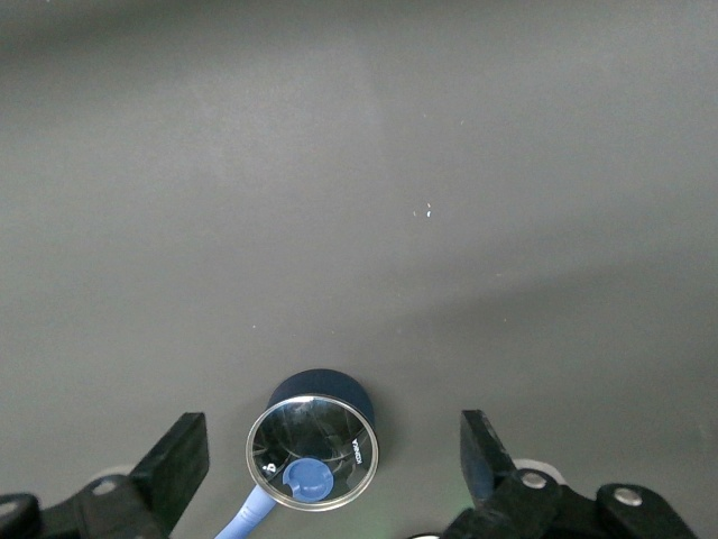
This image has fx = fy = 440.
<question>How far off is the dark blue saucepan at (320, 444) from the hand's fingertips?</question>
<answer>around 16.8 in</answer>
